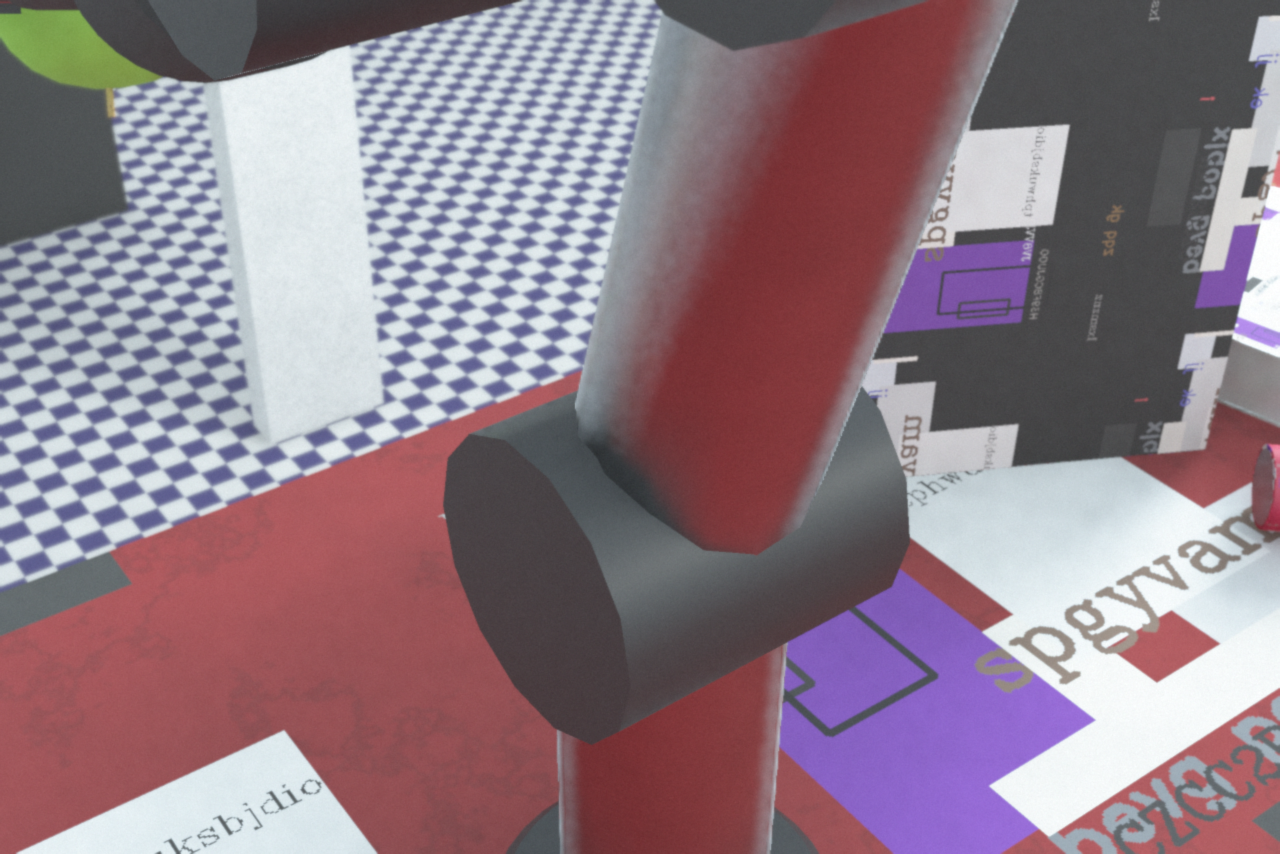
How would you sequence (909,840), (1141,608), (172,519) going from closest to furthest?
(909,840) < (1141,608) < (172,519)

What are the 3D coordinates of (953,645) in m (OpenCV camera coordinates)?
(0.111, 0.077, 0.596)

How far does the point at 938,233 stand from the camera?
24.09 inches

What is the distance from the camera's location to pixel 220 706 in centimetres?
56.8

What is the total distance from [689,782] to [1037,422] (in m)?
0.322

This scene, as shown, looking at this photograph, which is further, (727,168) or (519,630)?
(519,630)

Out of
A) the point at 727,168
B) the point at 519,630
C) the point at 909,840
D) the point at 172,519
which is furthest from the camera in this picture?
the point at 172,519

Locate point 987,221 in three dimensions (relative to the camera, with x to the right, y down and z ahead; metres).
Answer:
(0.126, -0.075, 0.612)

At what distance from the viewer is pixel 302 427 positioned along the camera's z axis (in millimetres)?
2171

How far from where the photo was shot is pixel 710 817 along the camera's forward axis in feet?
1.334

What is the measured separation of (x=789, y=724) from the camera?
0.564 m

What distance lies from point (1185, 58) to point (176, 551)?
0.408 meters

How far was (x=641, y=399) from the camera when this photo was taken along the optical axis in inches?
12.82

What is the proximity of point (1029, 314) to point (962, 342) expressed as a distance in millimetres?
27

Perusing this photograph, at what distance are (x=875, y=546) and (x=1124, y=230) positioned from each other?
296 mm

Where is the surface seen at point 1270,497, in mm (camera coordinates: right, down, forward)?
(238, 27, 634)

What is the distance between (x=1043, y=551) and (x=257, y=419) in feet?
5.448

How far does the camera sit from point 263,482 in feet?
6.873

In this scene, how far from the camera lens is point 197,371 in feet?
7.537

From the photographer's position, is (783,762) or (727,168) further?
(783,762)

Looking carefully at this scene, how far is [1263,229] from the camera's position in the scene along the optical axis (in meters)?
0.783

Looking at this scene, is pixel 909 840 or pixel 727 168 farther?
pixel 909 840

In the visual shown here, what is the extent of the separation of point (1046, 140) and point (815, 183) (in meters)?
0.347
